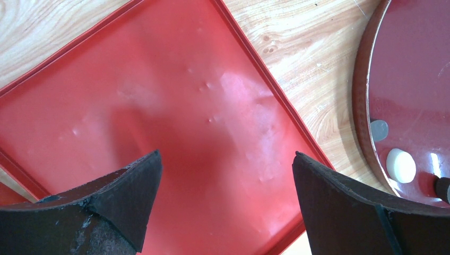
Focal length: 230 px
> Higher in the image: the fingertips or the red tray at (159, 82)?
The red tray at (159, 82) is higher in the image.
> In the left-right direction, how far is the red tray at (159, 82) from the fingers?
That's 5.5 cm to the left.
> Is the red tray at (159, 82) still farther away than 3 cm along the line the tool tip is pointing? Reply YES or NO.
YES
